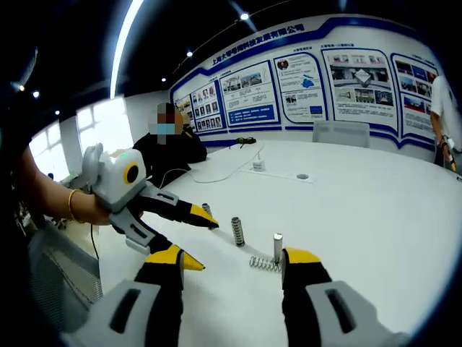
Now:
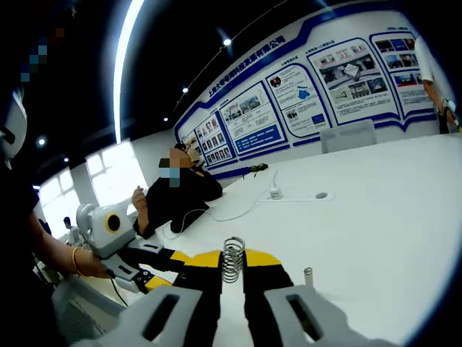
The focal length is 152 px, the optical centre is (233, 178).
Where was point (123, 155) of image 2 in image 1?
[114, 111]
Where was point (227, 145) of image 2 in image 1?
[219, 115]
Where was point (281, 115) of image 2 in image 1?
[280, 97]
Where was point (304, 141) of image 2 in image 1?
[297, 127]
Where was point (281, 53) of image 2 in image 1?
[296, 40]
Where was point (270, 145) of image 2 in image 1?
[262, 123]
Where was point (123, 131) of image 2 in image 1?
[118, 86]
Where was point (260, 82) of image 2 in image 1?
[267, 61]
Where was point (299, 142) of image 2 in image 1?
[292, 127]
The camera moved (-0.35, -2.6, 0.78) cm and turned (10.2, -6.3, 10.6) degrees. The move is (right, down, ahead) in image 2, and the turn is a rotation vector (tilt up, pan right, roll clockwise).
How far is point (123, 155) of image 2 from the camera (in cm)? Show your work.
Same point in image 1: (114, 111)
Lens distortion: too large to triangulate
Depth by eye ≈ 373.2 cm
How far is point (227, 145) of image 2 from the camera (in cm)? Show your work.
Same point in image 1: (219, 115)
Lens distortion: small
With the camera's turn undone = (219, 115) rotated by (-10.2, 6.3, -10.6) degrees = (228, 147)
Parallax in y = 147 − 145 = 2 px, too small to triangulate
Depth by eye ≈ 328.2 cm
